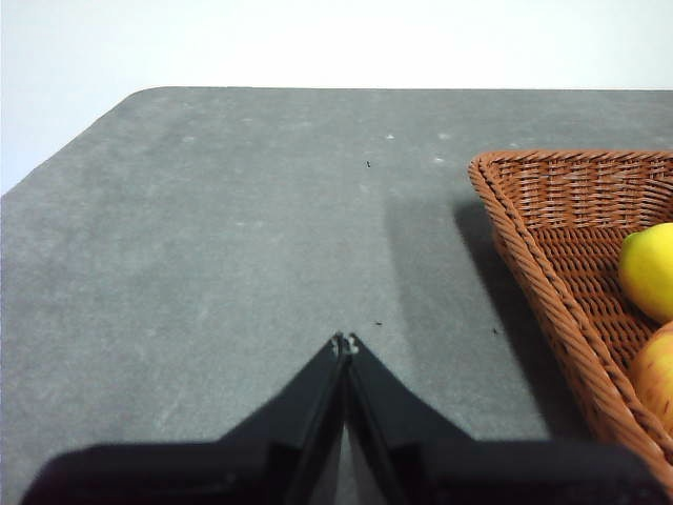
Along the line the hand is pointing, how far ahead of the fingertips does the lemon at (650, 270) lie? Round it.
14 cm

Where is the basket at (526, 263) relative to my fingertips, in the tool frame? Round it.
right: 10 cm, then down: 2 cm, then forward: 12 cm

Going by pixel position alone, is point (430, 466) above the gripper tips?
no

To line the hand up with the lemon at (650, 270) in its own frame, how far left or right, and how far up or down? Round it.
right: 17 cm, then down: 3 cm

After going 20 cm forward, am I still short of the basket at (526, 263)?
no

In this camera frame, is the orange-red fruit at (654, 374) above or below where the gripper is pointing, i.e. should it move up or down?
down

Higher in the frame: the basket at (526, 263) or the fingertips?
the basket at (526, 263)

